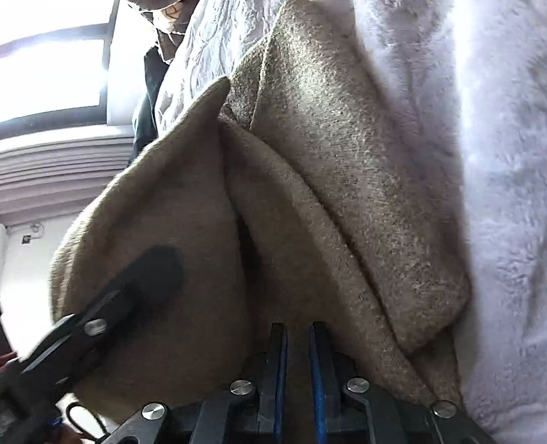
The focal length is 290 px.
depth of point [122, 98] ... 1.665 m
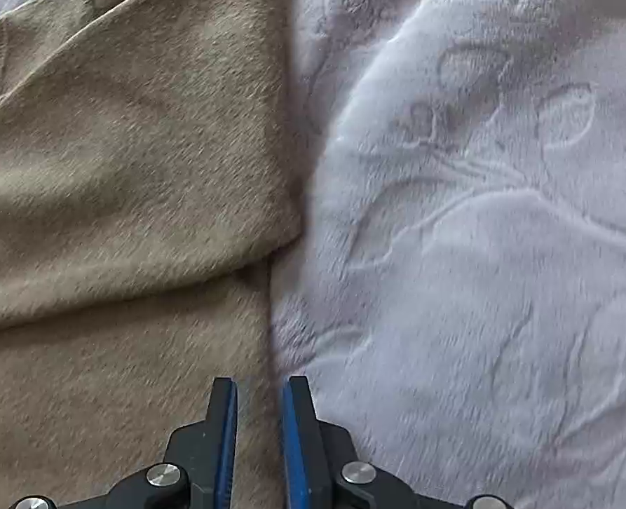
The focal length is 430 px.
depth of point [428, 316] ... 0.129 m
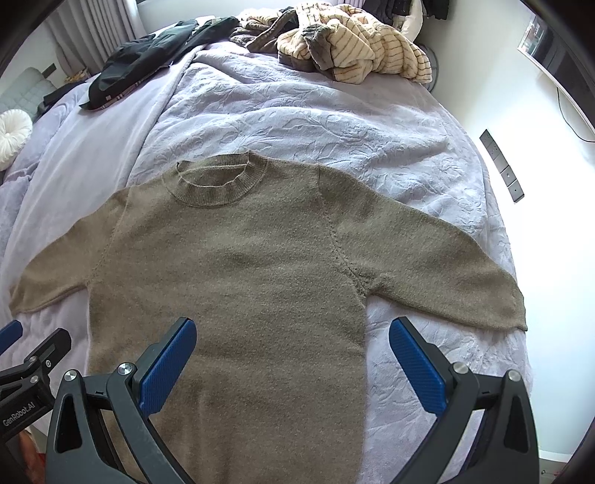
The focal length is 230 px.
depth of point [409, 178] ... 0.330 m
